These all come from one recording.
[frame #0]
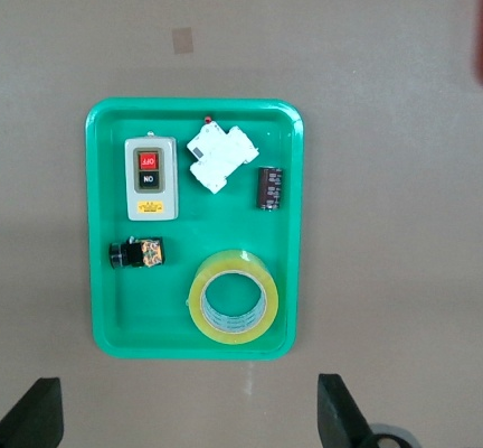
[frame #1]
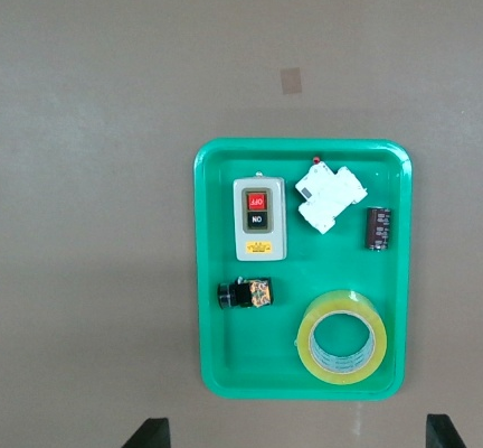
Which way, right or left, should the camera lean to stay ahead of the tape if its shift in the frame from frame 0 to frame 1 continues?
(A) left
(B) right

B

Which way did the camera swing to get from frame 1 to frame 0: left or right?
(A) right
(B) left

A

